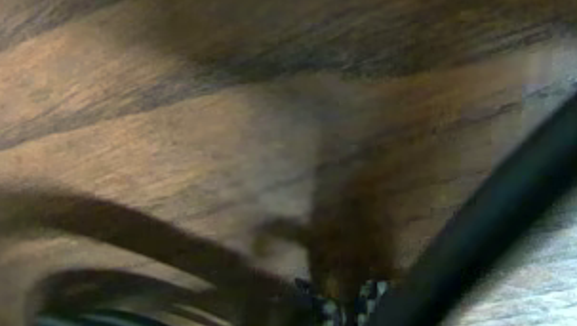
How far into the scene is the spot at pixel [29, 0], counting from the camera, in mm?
Looks like 80 mm.
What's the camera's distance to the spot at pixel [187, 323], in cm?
12.2 cm.
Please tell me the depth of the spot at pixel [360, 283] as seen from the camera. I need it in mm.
Maybe 95 mm.
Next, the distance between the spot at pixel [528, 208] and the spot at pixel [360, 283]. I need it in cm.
Approximately 3.1 cm.
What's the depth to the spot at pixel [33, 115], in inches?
That's 3.8 in.
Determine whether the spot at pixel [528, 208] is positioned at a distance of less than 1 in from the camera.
no
